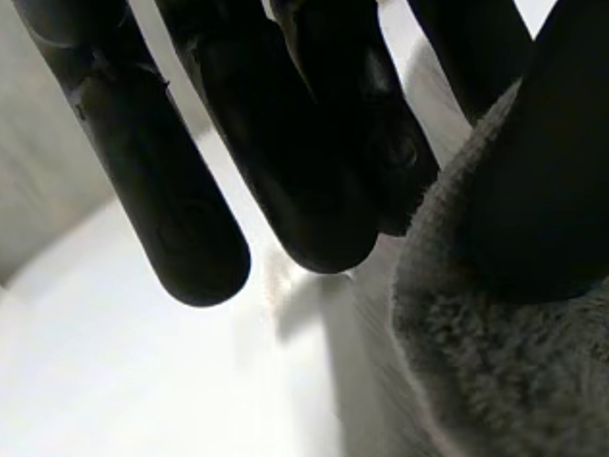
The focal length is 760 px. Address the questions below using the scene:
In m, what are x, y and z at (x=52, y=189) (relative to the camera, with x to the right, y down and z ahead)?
(-0.230, -0.034, 0.745)

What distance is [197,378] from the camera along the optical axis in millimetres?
334

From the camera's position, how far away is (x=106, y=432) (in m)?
0.354

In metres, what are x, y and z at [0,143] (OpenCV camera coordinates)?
(-0.267, -0.074, 0.725)

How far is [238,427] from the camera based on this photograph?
28.0cm

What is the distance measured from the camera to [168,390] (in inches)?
13.56

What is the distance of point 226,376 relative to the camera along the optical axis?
1.041 feet

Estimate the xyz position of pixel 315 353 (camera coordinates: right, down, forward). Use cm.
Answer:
(0.4, 4.7, 28.1)

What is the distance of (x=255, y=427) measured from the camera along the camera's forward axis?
0.892 ft

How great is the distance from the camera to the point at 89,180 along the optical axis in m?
0.745

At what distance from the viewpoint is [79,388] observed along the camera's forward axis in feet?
1.374

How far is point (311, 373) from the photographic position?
0.274m
